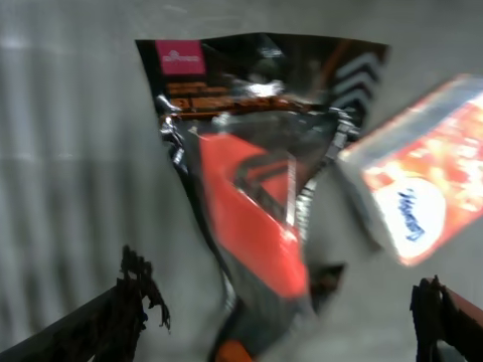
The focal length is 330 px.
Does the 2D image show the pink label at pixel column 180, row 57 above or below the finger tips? above
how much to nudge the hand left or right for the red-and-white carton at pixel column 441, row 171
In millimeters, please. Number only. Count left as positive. -65
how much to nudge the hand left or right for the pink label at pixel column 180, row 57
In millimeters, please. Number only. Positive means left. +36
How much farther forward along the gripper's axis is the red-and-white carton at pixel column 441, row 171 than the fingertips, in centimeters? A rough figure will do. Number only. 5
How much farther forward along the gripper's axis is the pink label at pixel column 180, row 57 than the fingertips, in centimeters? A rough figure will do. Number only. 6
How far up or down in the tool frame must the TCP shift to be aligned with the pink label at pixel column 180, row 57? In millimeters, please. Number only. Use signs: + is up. +60
